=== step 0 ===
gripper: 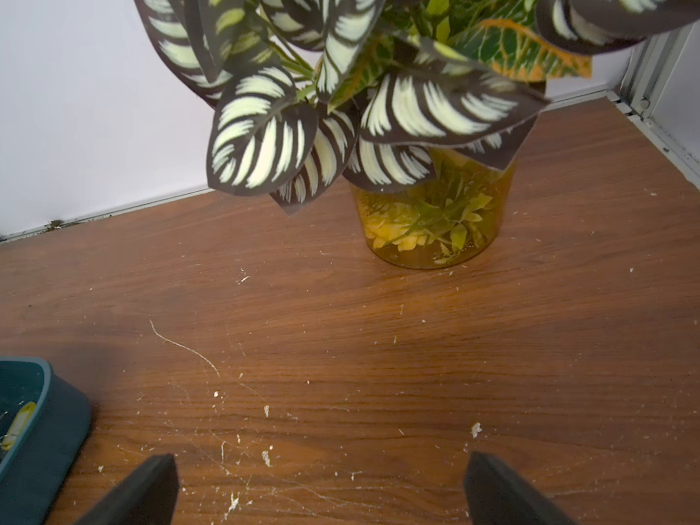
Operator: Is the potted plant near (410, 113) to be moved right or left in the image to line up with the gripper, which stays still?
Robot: left
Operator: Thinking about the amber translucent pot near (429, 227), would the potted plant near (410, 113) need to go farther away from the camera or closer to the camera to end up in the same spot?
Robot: farther
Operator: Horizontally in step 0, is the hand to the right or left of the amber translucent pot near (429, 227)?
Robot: left
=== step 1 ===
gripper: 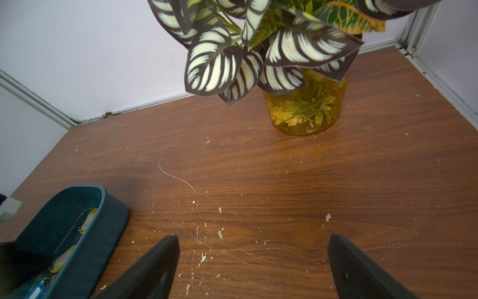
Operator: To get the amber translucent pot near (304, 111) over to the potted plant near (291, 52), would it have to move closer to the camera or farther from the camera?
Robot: closer
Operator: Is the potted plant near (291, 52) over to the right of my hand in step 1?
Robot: Yes
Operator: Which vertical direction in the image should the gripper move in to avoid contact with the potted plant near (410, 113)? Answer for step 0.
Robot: down
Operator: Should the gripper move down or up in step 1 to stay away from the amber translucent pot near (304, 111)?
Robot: down
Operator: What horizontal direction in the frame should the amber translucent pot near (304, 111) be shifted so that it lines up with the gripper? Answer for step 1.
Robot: left
